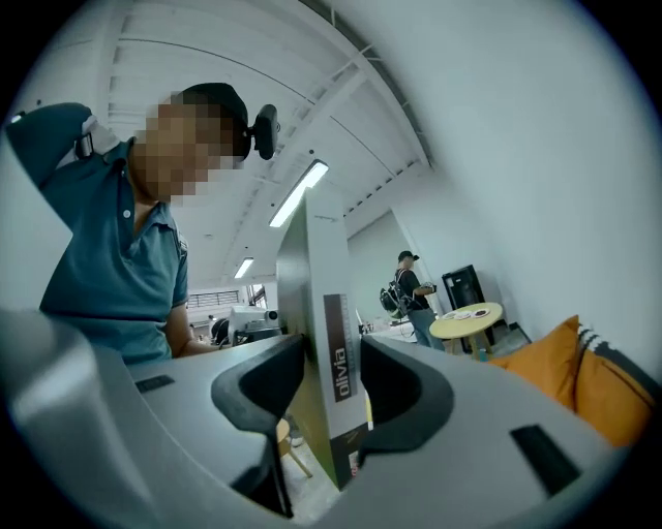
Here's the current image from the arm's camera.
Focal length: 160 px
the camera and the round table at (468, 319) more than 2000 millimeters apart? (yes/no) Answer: No
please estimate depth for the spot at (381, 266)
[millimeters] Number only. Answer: 3186
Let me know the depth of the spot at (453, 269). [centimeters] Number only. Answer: 211.8
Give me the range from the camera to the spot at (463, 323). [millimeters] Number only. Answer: 913
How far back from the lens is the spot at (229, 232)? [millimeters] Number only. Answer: 2546
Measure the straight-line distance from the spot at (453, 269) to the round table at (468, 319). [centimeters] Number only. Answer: 151.4
